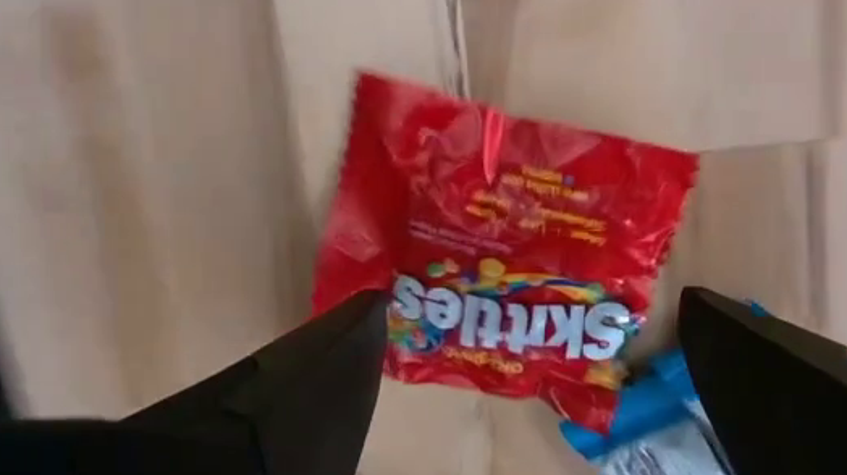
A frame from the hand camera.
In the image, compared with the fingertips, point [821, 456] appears lower.
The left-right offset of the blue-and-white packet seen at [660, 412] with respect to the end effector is 3.0 cm to the right.
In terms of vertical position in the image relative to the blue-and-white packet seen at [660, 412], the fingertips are further up.
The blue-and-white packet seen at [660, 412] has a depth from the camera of 12.6 cm.
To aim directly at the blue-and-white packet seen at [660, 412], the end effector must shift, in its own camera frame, down.
